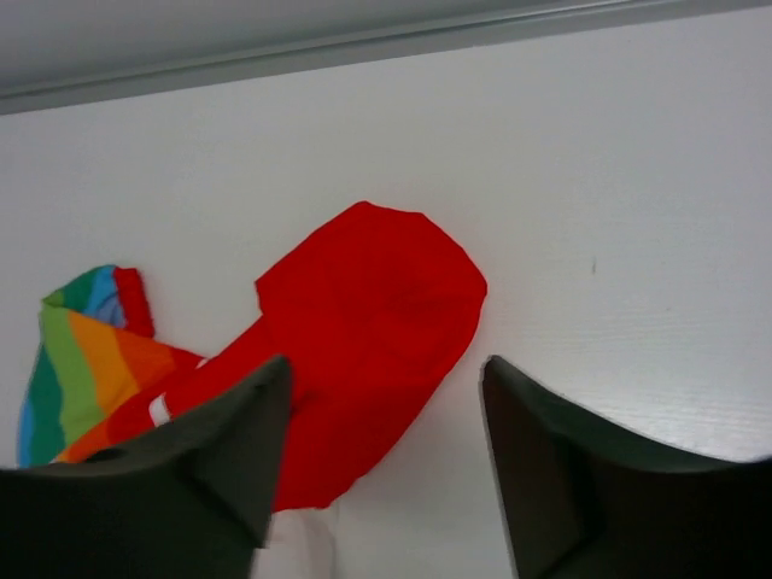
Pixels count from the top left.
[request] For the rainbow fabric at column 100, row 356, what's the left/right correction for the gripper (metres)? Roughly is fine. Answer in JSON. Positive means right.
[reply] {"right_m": -0.25}
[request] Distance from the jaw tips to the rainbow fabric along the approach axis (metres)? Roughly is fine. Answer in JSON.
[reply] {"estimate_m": 0.15}
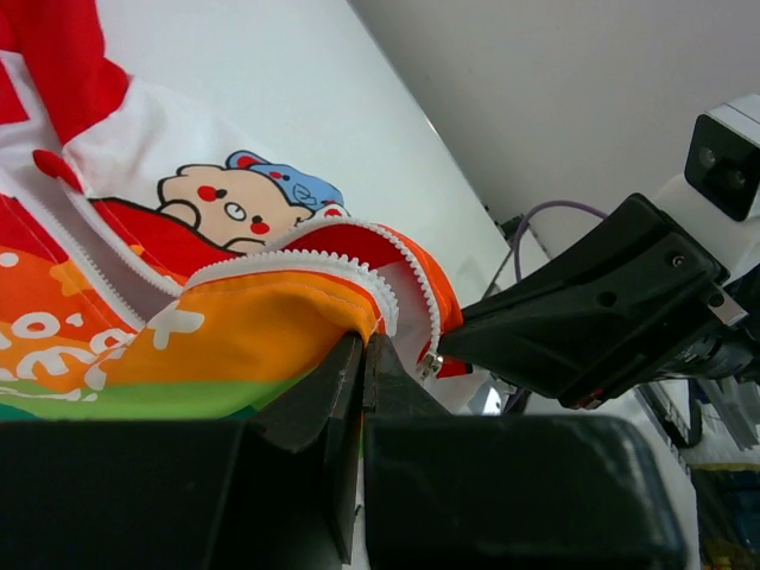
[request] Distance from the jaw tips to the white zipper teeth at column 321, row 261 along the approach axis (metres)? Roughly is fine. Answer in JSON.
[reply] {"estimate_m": 0.02}
